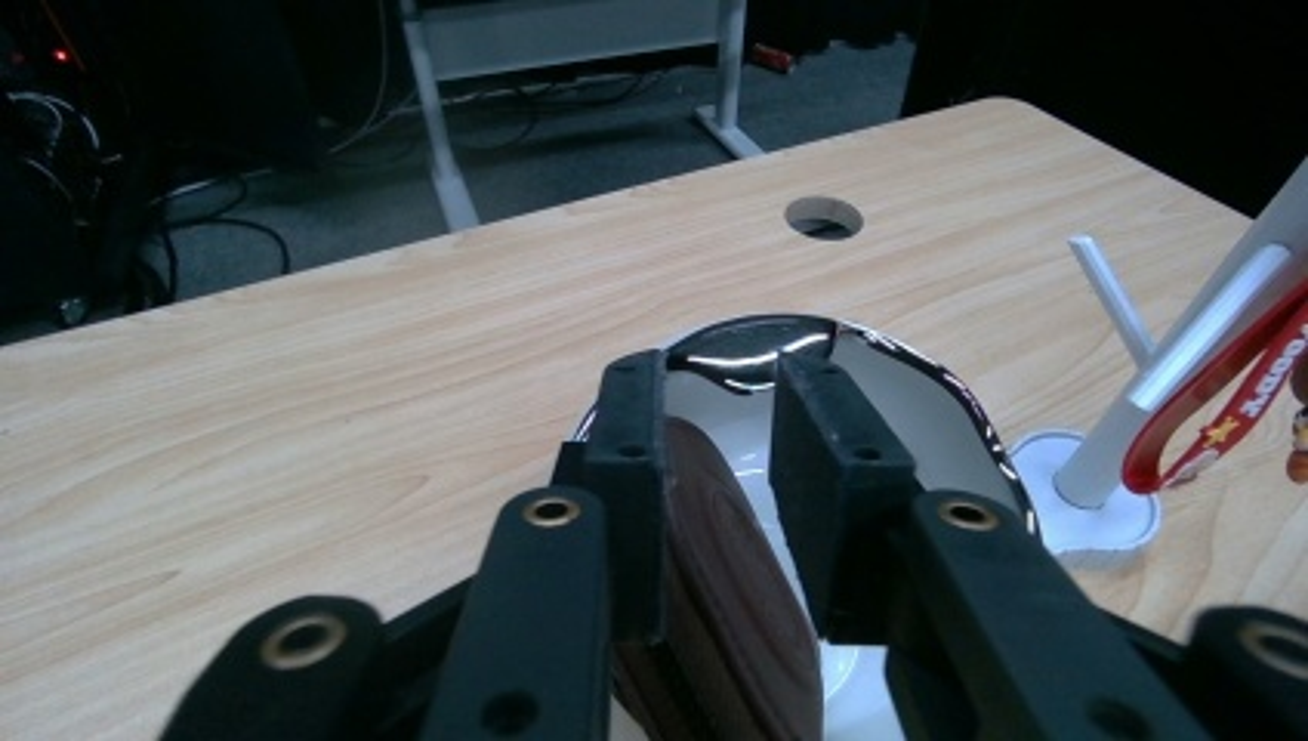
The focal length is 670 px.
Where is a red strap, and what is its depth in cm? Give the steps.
Position in the image: (1272, 338)
Edge pixels: (1202, 371), (1255, 424)
Size in the image = √((1255 - 1202)² + (424 - 371)²) = 75 px
Physical size ≈ 2.0 cm
Depth = focal length × physical size / size in the image = 670 × 2.0 / 75 = 17.9 cm
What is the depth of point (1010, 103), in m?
0.548
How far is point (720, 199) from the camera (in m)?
0.447
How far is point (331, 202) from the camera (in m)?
1.681
